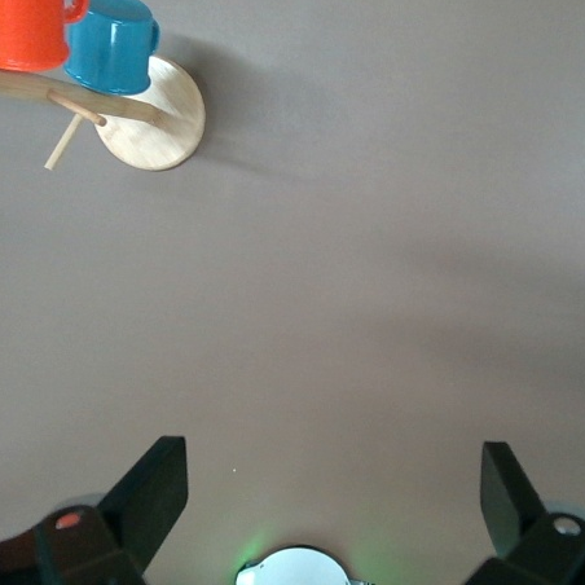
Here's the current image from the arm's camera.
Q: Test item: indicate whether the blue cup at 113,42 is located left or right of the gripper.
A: left
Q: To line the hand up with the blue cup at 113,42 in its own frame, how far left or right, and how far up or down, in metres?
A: left: 0.212 metres and up: 0.246 metres
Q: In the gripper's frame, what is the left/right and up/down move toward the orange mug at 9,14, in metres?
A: left: 0.211 metres and up: 0.213 metres
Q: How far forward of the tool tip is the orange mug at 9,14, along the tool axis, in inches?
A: 6.4 inches
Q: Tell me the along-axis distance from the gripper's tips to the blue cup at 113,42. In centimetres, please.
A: 29.3 centimetres
